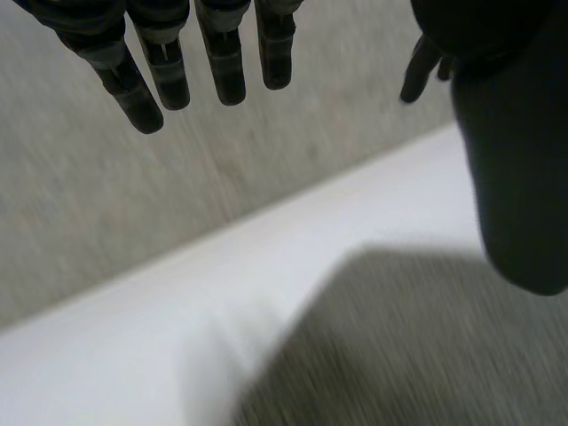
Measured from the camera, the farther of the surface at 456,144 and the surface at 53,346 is the surface at 456,144.
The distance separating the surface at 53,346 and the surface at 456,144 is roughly 75.7 centimeters.
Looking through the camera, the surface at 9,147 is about 52.8 centimeters away.
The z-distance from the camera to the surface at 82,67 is 54.7 centimeters.
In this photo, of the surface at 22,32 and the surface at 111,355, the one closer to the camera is the surface at 111,355.
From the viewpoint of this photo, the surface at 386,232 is 42.8 centimeters away.
